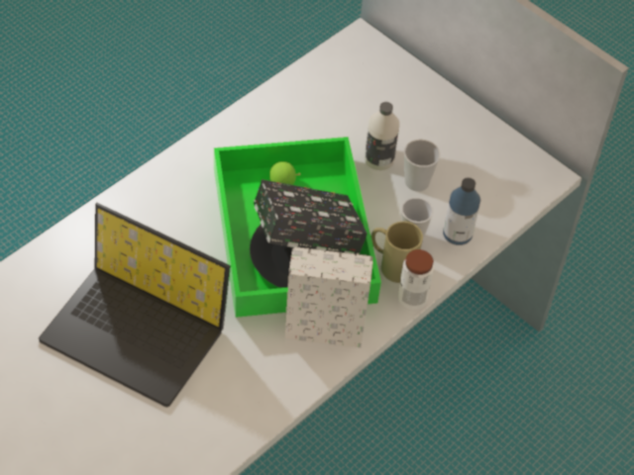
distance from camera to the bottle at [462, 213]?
Depth: 2.95 metres.

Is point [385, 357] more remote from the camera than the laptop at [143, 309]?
yes

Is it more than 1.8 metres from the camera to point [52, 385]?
yes

